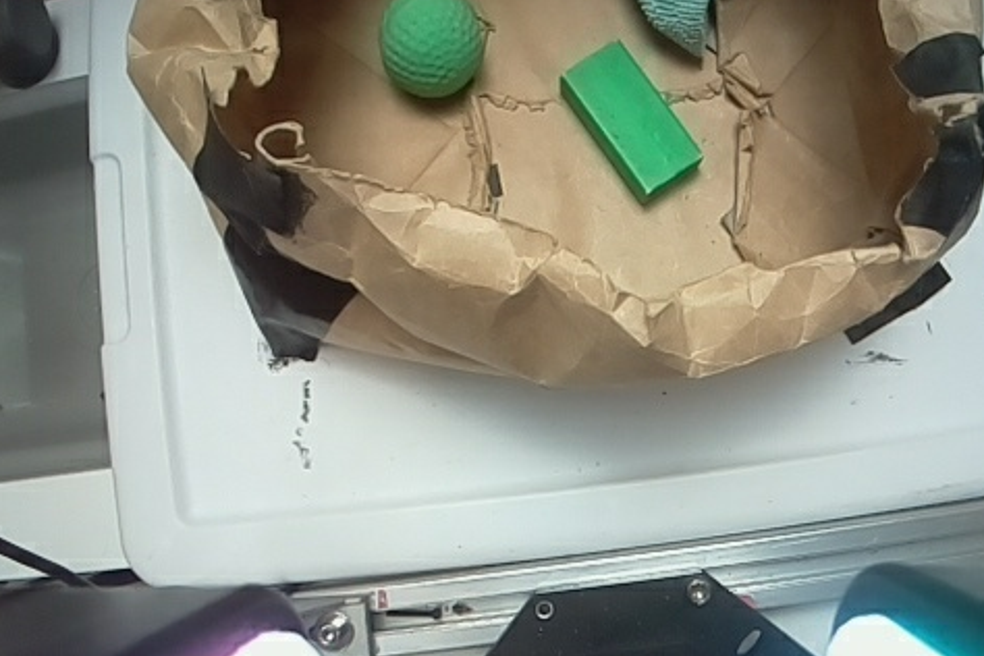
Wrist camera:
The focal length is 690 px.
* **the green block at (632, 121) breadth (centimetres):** 3.3
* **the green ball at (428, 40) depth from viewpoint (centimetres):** 25.7
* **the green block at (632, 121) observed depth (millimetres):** 274
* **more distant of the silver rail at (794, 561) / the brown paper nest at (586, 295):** silver rail
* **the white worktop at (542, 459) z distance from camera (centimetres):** 27.9
